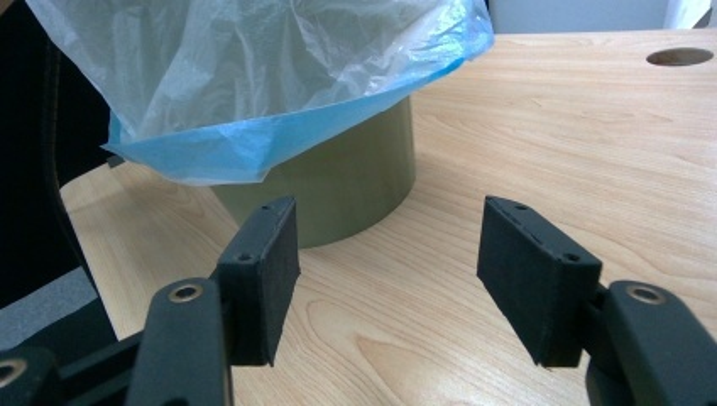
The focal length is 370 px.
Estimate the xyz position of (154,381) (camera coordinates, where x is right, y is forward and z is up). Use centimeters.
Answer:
(-2.7, 4.9, -2.4)

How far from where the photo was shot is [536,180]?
0.861 ft

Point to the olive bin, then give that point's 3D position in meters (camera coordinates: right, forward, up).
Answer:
(347, 185), at (-0.006, 0.244, 0.012)

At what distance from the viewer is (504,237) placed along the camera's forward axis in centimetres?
9.0

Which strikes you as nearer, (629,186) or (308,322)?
(308,322)

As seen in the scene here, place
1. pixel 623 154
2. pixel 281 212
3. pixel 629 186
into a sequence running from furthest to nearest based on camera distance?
pixel 623 154, pixel 629 186, pixel 281 212

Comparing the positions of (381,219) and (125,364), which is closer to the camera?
(125,364)

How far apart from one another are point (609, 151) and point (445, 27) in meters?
0.162

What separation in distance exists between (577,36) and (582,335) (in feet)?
1.720

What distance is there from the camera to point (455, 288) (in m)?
0.205

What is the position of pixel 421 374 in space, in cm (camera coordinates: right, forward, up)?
(3.0, 17.1, -8.0)

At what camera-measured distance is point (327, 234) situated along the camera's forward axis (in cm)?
25.8

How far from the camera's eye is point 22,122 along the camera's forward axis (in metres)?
0.945

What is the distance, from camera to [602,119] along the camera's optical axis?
303 mm

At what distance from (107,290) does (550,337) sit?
316mm

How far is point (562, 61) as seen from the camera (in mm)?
417

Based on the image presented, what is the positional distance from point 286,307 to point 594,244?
189mm

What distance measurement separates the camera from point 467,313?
0.191 meters
